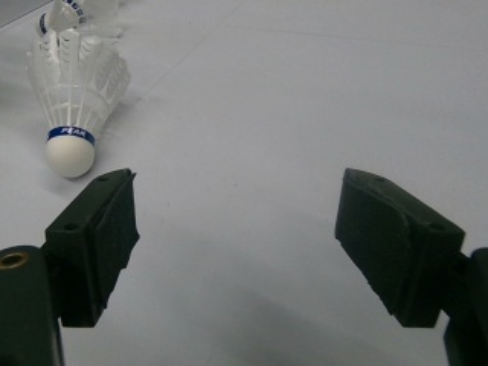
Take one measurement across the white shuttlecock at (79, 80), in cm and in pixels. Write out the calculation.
Real span: about 6.8 cm
Edges: (68, 30), (94, 144)
Span in pixels = sqrt((94 - 68)^2 + (144 - 30)^2) = 117 px
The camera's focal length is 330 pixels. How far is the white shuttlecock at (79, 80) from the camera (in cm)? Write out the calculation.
Distance = focal length * real span / span in pixels = 330 * 6.8 / 117 = 19.2 cm
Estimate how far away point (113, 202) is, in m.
0.080
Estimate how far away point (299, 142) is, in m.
0.187
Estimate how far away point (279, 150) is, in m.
0.184
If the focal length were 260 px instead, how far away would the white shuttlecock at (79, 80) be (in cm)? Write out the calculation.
Distance = focal length * real span / span in pixels = 260 * 6.8 / 117 = 15.1 cm
